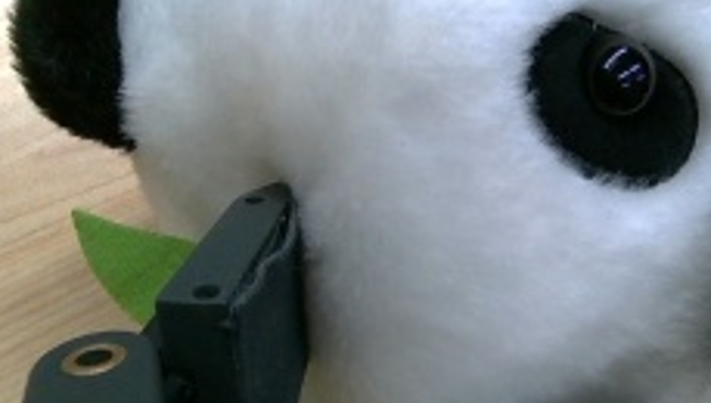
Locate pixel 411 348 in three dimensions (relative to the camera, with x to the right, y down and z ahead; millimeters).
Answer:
(7, 19, 87)

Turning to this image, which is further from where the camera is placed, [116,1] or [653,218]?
[116,1]

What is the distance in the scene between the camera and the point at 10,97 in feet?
0.638

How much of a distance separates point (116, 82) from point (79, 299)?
0.181 feet

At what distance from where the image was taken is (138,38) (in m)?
0.130

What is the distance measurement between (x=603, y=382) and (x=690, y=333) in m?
0.013

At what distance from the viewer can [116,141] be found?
0.414 feet

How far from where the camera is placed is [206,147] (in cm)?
10.6

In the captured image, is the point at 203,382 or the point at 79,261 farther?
the point at 79,261

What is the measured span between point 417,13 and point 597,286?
0.045 meters

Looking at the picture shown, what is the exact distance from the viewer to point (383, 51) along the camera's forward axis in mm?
94

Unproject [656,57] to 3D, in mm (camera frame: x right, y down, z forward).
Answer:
(43, -21, 92)

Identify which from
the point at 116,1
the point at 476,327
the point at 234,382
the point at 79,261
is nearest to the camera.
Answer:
the point at 234,382

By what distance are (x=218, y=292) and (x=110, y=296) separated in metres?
0.096

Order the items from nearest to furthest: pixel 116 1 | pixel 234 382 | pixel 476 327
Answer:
pixel 234 382
pixel 476 327
pixel 116 1

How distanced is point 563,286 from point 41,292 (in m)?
0.120

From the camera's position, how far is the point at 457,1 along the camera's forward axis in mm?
90

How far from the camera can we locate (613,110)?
0.092m

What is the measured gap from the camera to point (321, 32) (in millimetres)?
101

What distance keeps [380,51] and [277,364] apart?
0.144 ft

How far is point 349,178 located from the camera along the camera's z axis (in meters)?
0.093

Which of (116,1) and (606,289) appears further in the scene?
(116,1)

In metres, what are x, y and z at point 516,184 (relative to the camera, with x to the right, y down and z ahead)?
(0.022, -0.002, 0.091)
